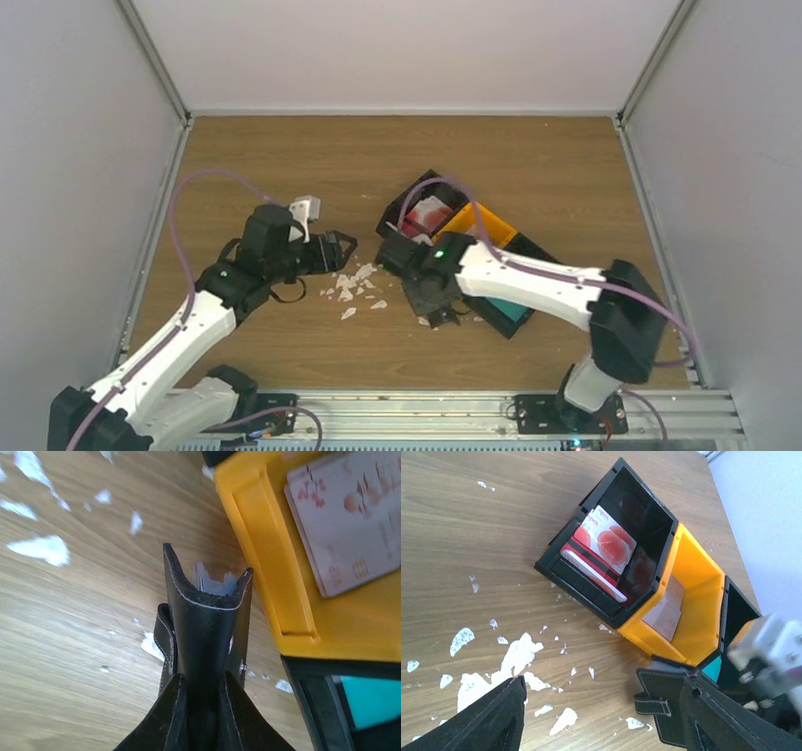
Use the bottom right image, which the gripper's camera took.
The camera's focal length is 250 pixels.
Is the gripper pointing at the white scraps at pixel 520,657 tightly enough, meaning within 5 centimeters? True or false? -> False.
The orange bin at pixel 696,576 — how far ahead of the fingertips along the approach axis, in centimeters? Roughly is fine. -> 31 centimeters.
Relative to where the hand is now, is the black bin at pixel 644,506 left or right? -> Right.
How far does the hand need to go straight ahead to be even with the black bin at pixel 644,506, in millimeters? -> 300 millimeters.
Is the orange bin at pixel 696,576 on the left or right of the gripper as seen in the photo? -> Right.
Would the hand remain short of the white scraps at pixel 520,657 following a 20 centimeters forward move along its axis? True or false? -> False.
